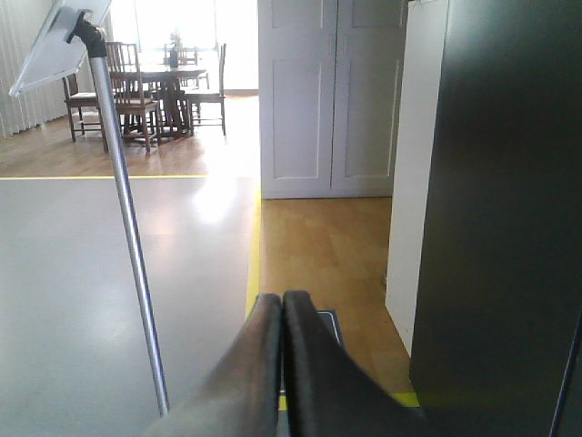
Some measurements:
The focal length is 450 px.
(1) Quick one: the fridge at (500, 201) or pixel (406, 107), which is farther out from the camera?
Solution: Pixel (406, 107)
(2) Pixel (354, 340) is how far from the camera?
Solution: 1.62 m
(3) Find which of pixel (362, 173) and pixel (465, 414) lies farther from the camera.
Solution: Pixel (362, 173)
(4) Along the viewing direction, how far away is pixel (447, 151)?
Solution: 1.05 m
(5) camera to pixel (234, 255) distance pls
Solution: 2.31 m
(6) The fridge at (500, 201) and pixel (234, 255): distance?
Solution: 1.64 m
